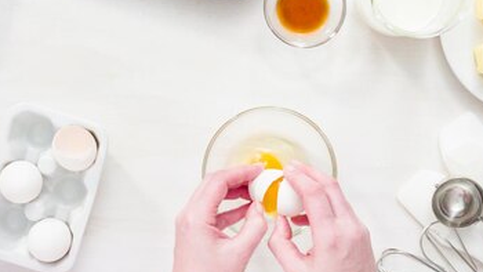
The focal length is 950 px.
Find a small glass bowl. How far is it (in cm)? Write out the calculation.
Location: (269, 138)
Endpoints: (210, 140), (329, 141)
Size in the image = √((329 − 210)² + (141 − 140)²) = 119 px
Physical size ≈ 11.5 cm
Depth = focal length × physical size / size in the image = 950 × 11.5 / 119 = 91.8 cm
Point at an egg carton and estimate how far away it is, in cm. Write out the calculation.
Location: (51, 198)
Endpoints: (20, 265), (61, 113)
Size in the image = √((61 − 20)² + (265 − 113)²) = 157 px
Physical size ≈ 15.0 cm
Depth = focal length × physical size / size in the image = 950 × 15.0 / 157 = 90.8 cm
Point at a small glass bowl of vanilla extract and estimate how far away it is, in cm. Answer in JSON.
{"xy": [305, 6], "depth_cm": 92.8}
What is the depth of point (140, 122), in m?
0.939
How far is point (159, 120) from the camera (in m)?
0.939
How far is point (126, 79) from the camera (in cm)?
94.1
